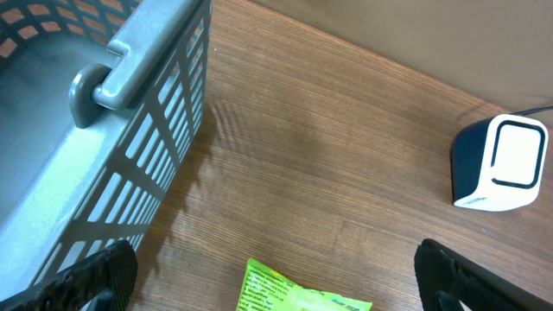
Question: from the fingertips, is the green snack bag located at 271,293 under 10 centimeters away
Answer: no

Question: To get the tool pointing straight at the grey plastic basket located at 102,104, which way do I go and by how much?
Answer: left by 7.4 centimeters, up by 4.0 centimeters

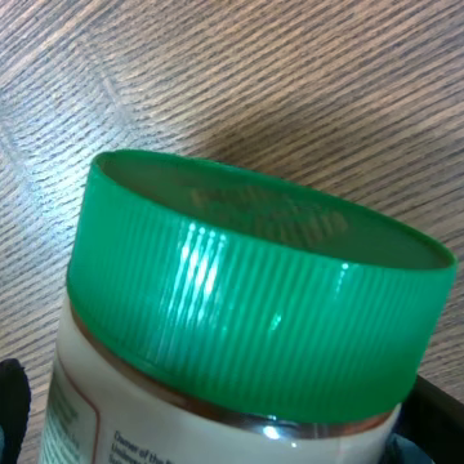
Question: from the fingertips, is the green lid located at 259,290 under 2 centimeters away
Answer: no

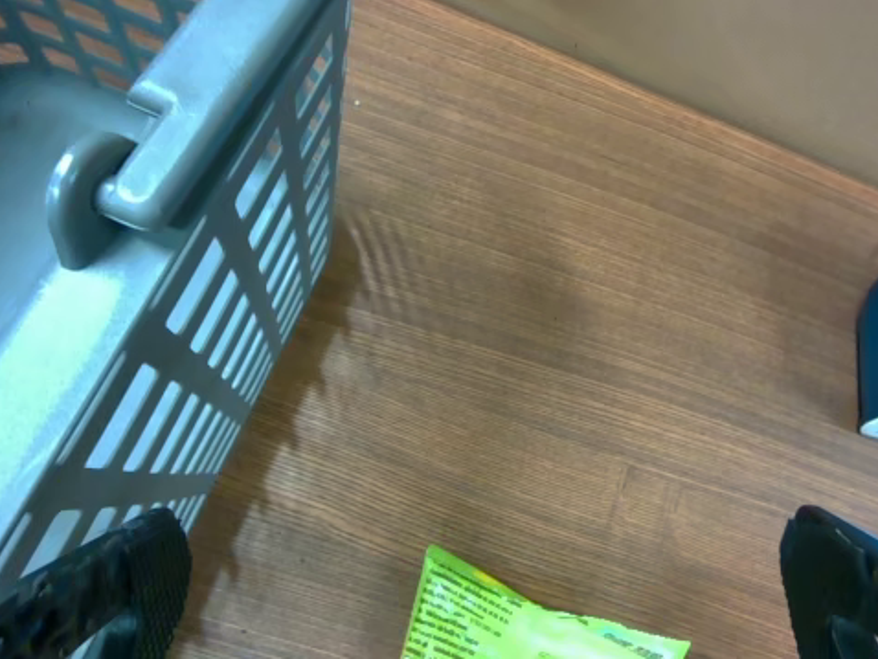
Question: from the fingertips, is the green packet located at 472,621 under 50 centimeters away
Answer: yes

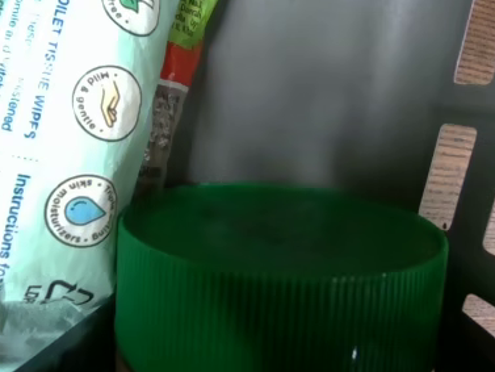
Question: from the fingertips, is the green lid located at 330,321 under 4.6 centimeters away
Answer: yes

